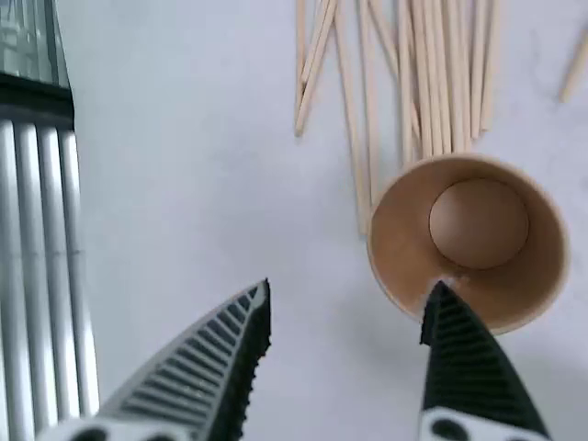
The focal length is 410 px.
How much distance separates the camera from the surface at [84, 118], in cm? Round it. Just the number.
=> 48
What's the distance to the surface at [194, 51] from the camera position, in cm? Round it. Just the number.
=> 38
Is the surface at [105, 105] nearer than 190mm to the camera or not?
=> No.
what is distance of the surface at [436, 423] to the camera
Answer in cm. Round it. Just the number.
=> 8
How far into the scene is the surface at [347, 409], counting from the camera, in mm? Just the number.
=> 309
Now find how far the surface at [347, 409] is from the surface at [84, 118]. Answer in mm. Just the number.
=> 423
